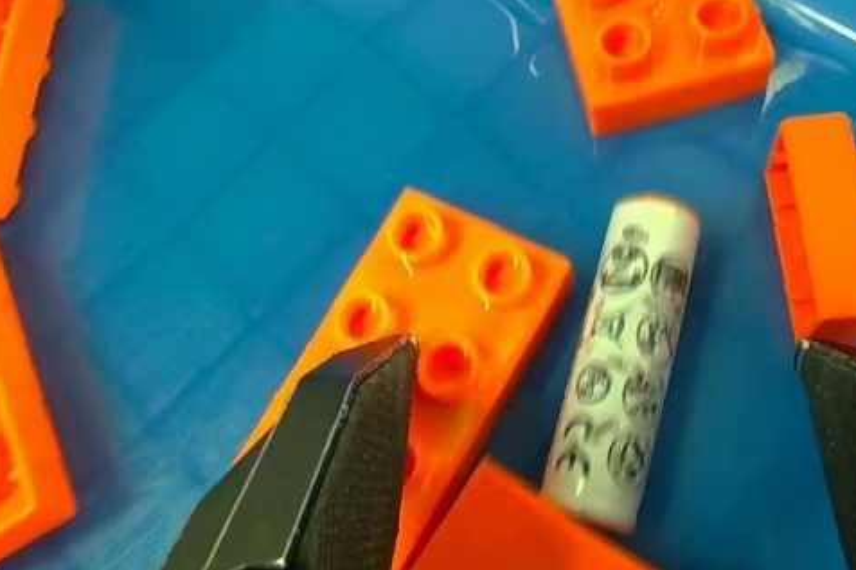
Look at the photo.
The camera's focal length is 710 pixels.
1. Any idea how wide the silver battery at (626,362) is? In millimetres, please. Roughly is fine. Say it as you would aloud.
fourteen millimetres
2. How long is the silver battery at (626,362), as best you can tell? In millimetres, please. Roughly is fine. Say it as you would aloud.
forty-eight millimetres
